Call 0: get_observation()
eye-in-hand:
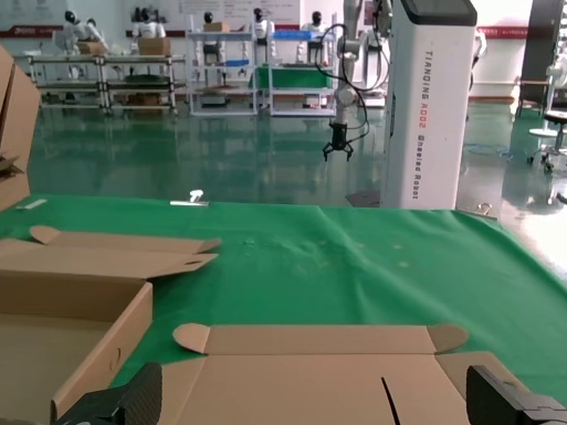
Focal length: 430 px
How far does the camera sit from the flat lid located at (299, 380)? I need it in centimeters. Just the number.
41

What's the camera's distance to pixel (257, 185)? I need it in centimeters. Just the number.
316

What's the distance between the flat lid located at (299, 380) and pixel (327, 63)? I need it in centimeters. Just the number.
489

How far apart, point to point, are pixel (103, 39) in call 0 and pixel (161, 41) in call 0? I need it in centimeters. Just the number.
97

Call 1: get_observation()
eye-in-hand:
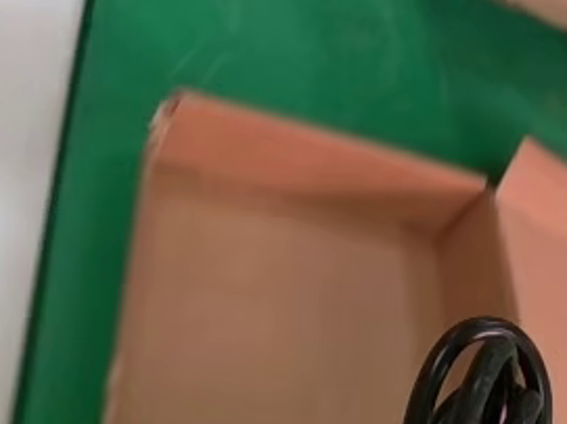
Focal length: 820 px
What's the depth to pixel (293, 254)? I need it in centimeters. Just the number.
43

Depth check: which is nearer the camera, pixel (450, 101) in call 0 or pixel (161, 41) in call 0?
pixel (450, 101) in call 0

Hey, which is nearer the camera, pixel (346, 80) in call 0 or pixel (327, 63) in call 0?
pixel (346, 80) in call 0

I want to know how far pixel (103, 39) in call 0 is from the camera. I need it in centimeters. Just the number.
550

